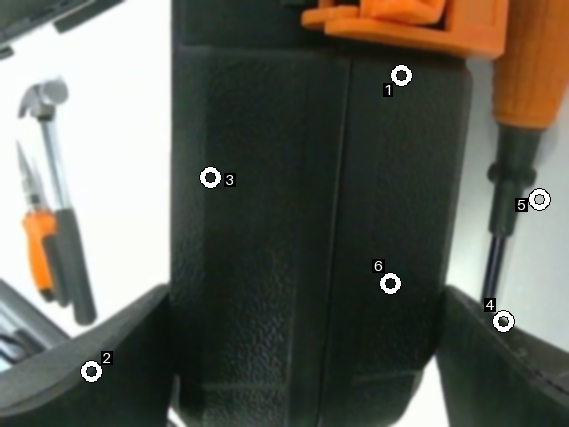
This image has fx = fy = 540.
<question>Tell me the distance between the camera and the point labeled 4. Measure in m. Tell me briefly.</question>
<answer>Depth: 0.112 metres.</answer>
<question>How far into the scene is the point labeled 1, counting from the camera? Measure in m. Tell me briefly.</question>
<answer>Roughly 0.115 metres from the viewpoint.</answer>
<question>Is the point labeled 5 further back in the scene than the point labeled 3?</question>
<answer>Yes</answer>
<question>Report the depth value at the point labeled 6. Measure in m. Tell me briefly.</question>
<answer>0.125 metres or so.</answer>
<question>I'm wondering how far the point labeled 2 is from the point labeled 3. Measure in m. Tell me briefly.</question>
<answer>It comes to 0.044 metres.</answer>
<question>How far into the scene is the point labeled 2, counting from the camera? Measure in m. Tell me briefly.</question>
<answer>It's roughly 0.091 metres from the lens.</answer>
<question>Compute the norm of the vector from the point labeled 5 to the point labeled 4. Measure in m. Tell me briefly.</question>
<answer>Just about 0.108 metres.</answer>
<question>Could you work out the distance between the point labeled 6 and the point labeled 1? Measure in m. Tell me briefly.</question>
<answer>~0.046 metres</answer>
